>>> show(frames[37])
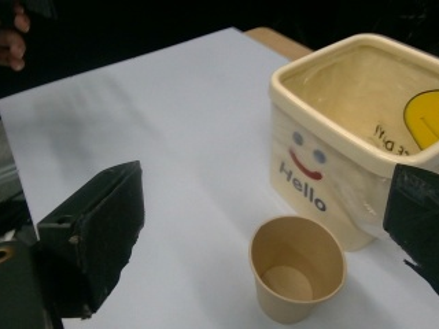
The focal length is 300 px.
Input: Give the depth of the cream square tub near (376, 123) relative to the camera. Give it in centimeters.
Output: 36.7 cm.
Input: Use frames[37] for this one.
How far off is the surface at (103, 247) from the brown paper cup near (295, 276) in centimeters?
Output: 26.2 cm.
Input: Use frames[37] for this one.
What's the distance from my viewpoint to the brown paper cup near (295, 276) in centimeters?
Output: 29.3 cm.
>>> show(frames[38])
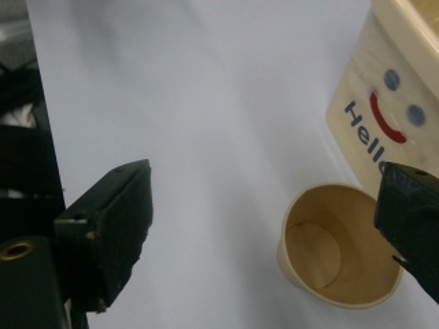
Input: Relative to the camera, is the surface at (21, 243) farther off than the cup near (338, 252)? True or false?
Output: False.
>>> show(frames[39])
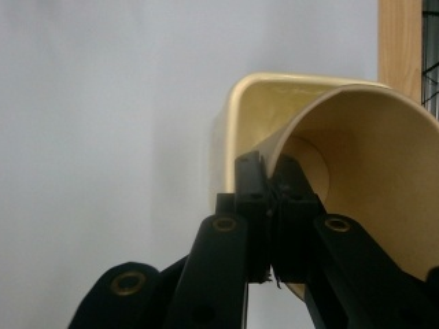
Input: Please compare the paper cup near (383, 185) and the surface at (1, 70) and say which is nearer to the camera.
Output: The paper cup near (383, 185).
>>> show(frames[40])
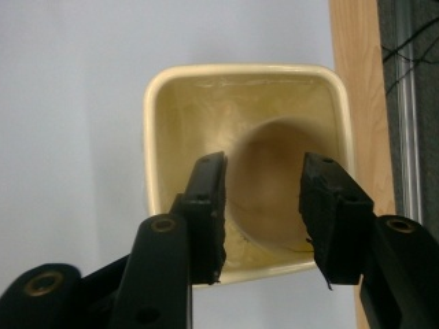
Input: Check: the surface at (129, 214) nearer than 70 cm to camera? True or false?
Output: True.
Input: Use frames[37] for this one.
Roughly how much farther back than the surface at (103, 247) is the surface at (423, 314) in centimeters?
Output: 19.3 cm.
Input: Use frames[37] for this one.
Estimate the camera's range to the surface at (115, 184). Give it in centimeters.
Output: 7.9 cm.
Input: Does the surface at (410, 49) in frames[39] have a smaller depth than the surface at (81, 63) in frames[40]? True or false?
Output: False.
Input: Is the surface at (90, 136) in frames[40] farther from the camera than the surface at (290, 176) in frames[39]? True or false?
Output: True.
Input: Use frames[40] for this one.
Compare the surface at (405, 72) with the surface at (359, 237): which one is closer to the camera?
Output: The surface at (359, 237).
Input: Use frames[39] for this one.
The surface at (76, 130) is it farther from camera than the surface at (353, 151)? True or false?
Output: True.
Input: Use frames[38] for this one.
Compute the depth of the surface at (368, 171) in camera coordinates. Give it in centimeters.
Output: 24.9 cm.
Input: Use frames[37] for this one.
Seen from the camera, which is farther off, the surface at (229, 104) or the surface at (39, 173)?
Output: The surface at (229, 104).
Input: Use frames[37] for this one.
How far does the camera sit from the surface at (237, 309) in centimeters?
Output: 27.8 cm.
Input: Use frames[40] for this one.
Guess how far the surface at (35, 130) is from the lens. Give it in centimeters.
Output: 32.1 cm.
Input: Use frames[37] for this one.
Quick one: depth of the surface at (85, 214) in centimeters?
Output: 6.6 cm.
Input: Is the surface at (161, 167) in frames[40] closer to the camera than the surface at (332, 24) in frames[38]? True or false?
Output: True.
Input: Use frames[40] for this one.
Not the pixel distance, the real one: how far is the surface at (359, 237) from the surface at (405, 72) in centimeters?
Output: 144.5 cm.
